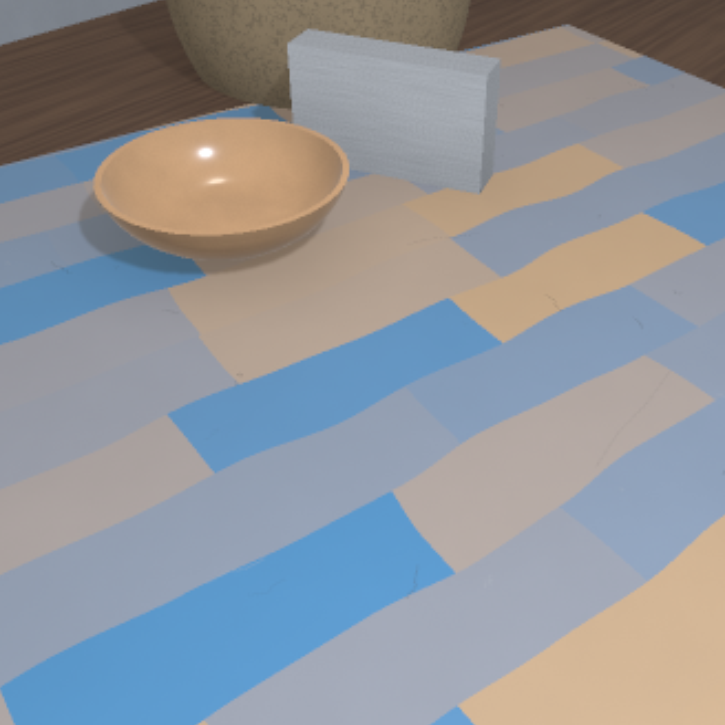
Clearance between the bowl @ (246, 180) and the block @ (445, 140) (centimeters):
2
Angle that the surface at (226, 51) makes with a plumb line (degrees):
11
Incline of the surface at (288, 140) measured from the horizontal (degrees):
64
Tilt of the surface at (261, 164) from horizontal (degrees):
45
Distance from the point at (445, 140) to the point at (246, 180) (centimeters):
10
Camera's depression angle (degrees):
40
